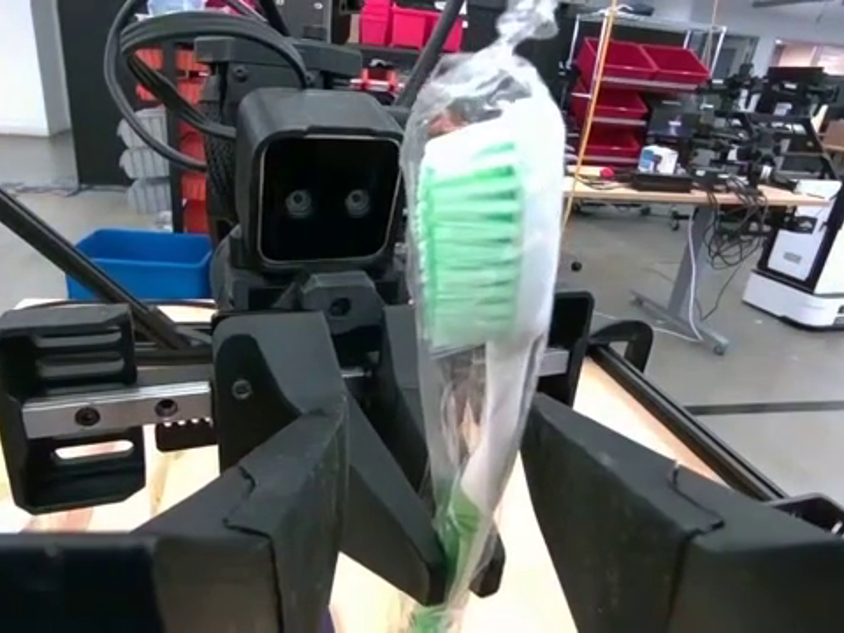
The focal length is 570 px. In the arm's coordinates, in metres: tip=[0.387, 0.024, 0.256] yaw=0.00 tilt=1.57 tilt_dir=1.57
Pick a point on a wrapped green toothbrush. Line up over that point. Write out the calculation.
Wrapped green toothbrush: pixel (472, 264)
Spot straight below the gripper: (422, 515)
Error right in the picture ≈ 0.001 m
Error up in the picture ≈ -0.016 m (measured in the arm's xy plane; from this camera angle, the point appears above the landing spot)
Picture right, in the arm's axes = (cos(yaw), sin(yaw)) = (cos(0.00), sin(0.00)) = (1.000, 0.000)
Picture up, in the arm's axes = (-sin(yaw), cos(yaw)) = (0.000, 1.000)
Move = error right × picture right + error up × picture up = 0.001 × (1.000, 0.000) + (-0.016) × (0.000, 1.000) = (0.001, -0.016) m
Target = tip + move = (0.387, 0.024) + (0.001, -0.016) = (0.388, 0.008) m
Distance to move = √(0.001² + (-0.016)²) = 0.016 m
Already lined up (within 0.02 m)? 0.016 < 0.02, so yes
